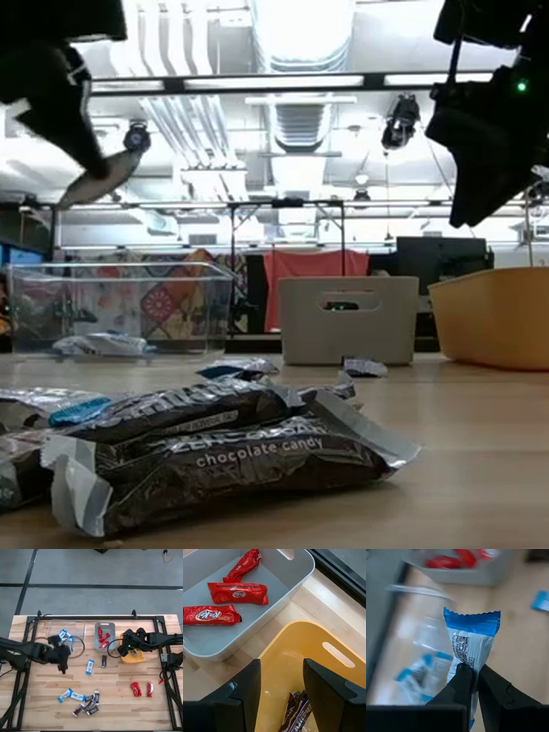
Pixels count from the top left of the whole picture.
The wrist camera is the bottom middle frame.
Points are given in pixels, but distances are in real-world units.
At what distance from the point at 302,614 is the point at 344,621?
0.078 m

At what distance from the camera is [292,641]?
8.88 inches

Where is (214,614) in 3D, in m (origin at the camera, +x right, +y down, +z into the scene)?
(-0.086, -0.037, 0.234)

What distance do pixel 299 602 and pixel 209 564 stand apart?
15.7cm

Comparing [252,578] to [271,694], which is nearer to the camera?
[271,694]

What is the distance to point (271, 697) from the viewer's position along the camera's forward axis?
9.01 inches

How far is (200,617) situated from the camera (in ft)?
0.745

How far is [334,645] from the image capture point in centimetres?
19.6

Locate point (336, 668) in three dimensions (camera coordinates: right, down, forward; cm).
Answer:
(8.3, 3.8, 22.2)

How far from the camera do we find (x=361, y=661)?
0.619 feet

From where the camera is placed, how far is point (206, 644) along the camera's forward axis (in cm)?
23.4

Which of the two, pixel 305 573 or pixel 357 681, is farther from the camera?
pixel 305 573

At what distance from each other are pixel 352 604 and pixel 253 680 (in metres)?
0.293

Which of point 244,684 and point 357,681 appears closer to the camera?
point 244,684

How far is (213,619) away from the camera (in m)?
0.231

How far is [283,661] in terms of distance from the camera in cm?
24.6

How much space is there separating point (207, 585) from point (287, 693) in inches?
8.21

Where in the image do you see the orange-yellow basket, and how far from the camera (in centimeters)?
(363, 675), 19.7 centimeters
